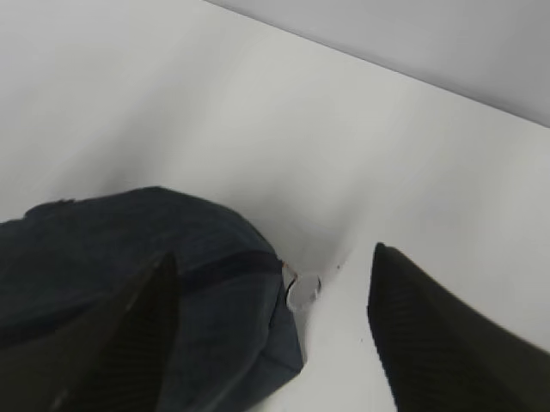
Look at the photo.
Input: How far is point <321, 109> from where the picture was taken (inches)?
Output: 15.2 in
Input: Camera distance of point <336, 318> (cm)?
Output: 32.1 cm
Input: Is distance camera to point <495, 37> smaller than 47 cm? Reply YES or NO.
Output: YES
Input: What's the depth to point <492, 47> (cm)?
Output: 30.9 cm
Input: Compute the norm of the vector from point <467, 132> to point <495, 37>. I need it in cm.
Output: 8.0 cm
